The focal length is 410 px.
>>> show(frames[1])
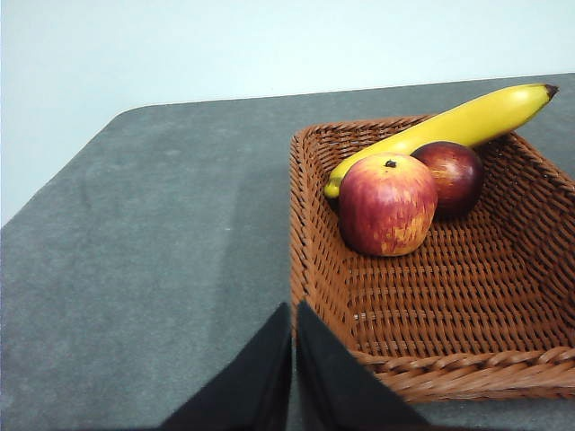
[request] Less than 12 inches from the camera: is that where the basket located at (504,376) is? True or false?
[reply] true
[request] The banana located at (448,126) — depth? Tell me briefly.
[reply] 13.9 inches, roughly.
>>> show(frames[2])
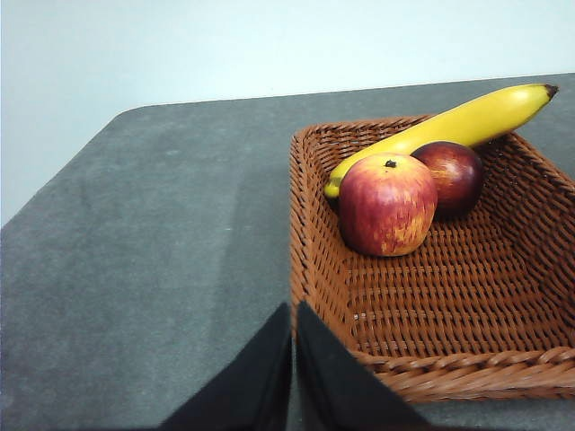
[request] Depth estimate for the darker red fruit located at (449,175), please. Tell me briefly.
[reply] 12.3 inches from the camera.
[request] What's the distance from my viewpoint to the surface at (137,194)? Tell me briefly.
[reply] 17.1 inches or so.
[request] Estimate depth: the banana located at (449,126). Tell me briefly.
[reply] I'd say 13.9 inches.
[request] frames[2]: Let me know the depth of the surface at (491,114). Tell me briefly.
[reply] 13.2 inches.
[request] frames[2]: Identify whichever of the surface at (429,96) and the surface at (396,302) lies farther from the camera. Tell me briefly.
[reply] The surface at (429,96) sits farther back.
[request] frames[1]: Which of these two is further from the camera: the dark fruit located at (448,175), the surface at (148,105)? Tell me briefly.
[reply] The surface at (148,105), by depth.
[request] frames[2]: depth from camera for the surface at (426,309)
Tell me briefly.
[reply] About 10.4 inches.
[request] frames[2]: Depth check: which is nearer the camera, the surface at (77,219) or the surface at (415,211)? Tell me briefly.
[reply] Pretty sure it's the surface at (415,211).
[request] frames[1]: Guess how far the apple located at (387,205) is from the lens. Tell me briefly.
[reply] Roughly 10.7 inches.
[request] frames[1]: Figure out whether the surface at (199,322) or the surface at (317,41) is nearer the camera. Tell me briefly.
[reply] The surface at (199,322), by the look of it.
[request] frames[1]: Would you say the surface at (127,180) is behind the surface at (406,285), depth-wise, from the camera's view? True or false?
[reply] true
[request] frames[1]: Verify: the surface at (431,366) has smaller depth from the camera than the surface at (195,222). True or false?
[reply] true
